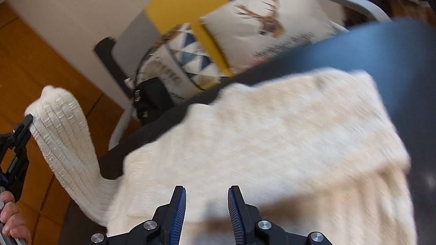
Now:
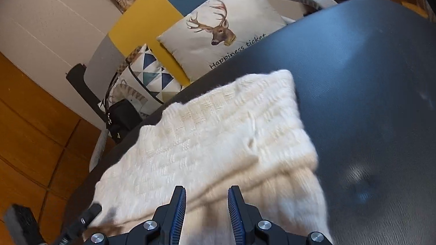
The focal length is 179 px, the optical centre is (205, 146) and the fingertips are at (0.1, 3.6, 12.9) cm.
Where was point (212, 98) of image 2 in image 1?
[290, 85]
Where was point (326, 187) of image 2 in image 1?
[412, 189]
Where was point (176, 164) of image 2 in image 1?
[241, 152]
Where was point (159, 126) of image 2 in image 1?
[219, 107]
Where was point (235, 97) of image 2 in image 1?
[319, 89]
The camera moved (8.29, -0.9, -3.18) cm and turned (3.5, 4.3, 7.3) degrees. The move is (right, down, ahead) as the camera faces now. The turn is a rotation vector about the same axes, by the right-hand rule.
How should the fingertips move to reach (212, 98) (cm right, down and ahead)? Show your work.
In image 1: (290, 85)
Lens distortion: too large to triangulate
Depth by eye ≈ 26.8 cm
Right of the camera = (x - centre x) · depth / focal length = (212 - 205) · 26.8 / 179 = 1.0 cm
Down from the camera = (y - centre y) · depth / focal length = (98 - 146) · 26.8 / 179 = -7.2 cm
Offset = (right, down, depth) - fingertips = (1.0, -7.2, 26.8) - (0.1, 3.6, 12.9) = (0.9, -10.8, 13.9) cm
If I closed now, would that point be between the fingertips? no
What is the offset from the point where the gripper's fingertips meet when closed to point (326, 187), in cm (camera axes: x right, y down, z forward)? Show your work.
In image 1: (412, 189)
Lens distortion: too large to triangulate
Depth by eye ≈ 12.4 cm
Right of the camera ≈ 10.5 cm
Down from the camera ≈ 3.6 cm
Offset = (right, down, depth) - fingertips = (10.5, 3.6, 12.4) - (0.1, 3.6, 12.9) = (10.4, 0.0, -0.5) cm
If I closed now, would that point be between the fingertips? no
